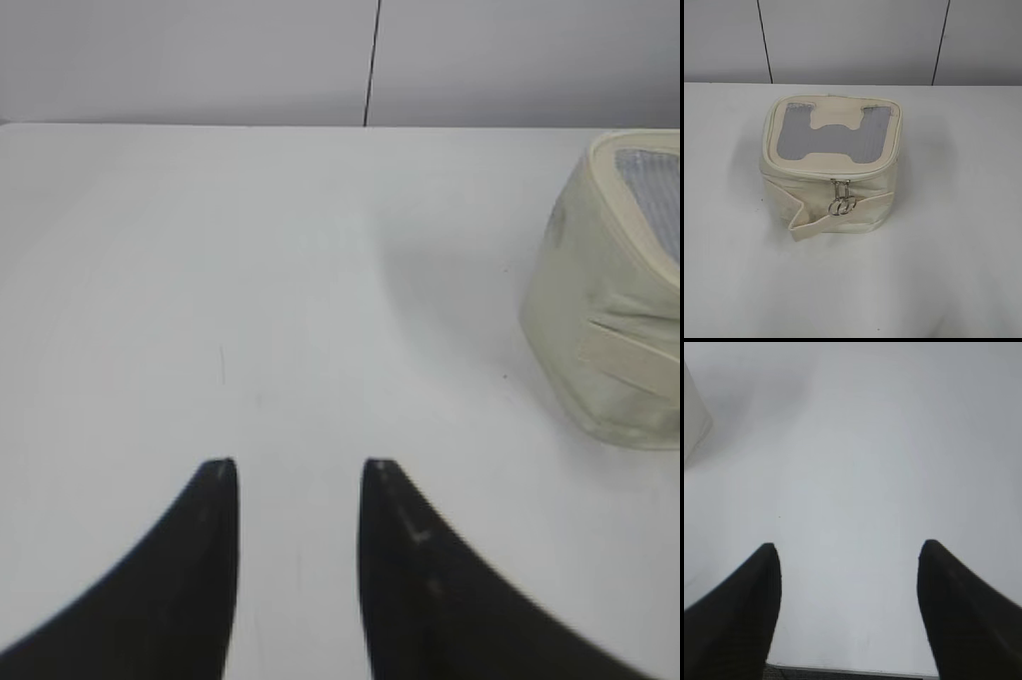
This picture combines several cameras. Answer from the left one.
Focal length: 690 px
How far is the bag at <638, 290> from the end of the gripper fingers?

0.316 m

